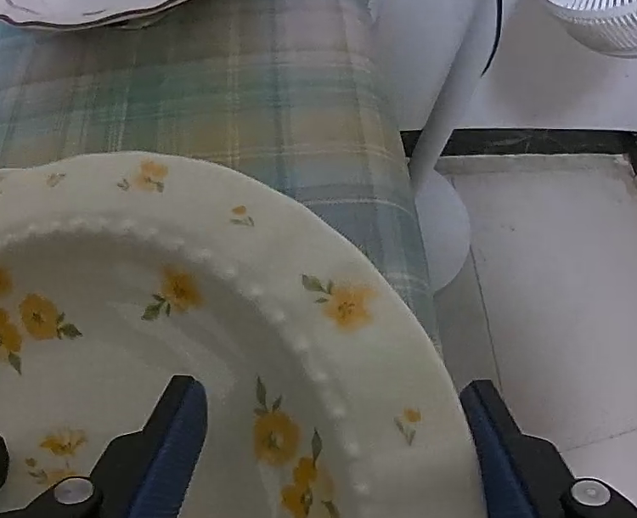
**So how far away from us is point (x=435, y=481) in this picture?**
About 9.2 cm

**So how far away from us is point (x=42, y=151) in this picture?**
About 20.2 cm

**So how far away from us is point (x=582, y=226) in this picture?**
About 102.6 cm

**So how far away from us is point (x=443, y=11) in this picture?**
About 69.4 cm

**So how far away from us is point (x=256, y=405) in this picture?**
About 11.8 cm

**So how far away from us is point (x=178, y=256) in this picture?**
About 11.7 cm

**Depth estimate for point (x=352, y=42), please.**
About 23.4 cm

